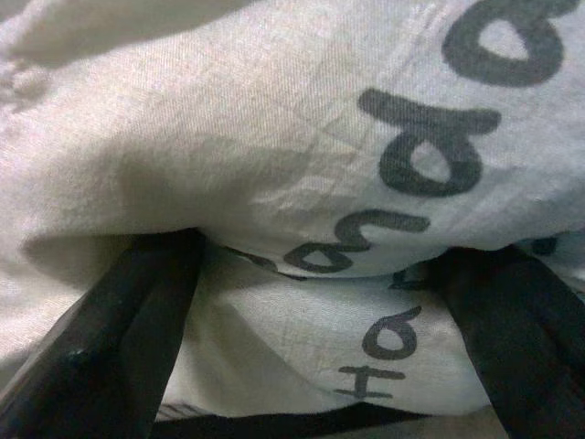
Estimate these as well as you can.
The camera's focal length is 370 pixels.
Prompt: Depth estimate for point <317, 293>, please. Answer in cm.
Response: Approx. 8.9 cm

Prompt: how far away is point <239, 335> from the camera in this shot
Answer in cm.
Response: Approx. 9.8 cm

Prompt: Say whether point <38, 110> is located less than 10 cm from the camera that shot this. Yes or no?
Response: Yes

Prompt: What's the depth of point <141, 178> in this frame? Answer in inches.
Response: Approx. 2.4 in

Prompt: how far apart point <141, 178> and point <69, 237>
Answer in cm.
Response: Approx. 2.2 cm

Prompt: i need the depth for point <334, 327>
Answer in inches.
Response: Approx. 3.5 in

